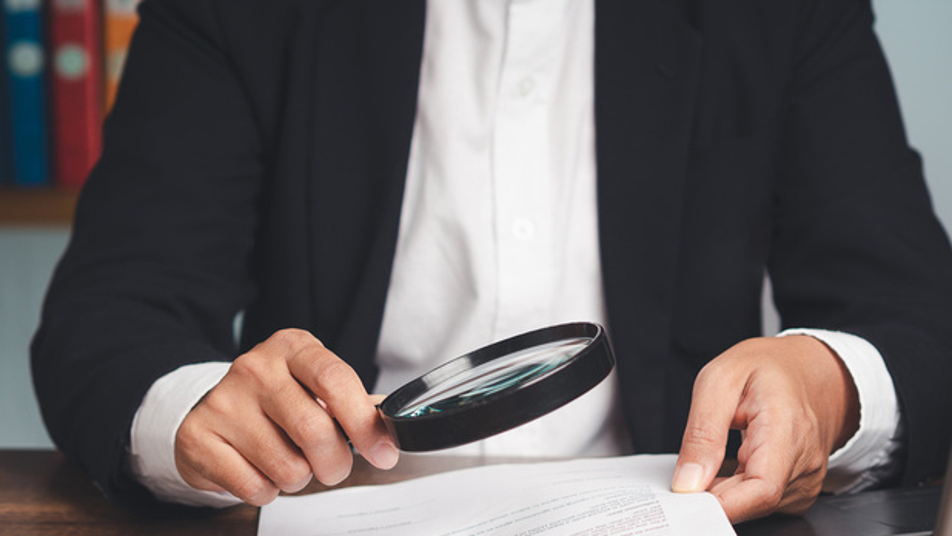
Operator: From the camera, how far is the white shirt cuff at pixel (874, 415)?
a: 44.4cm
b: 84.6cm
Robot: b
Operator: From the camera, how far is the magnifying glass?
a: 66.5cm
b: 139.3cm
Robot: a
Operator: From the camera, how far is the point at (402, 321)?
a: 235.2cm
b: 107.2cm
Robot: b
Operator: From the camera, how far is the point at (761, 42)?
a: 107.3cm
b: 184.3cm
Robot: a
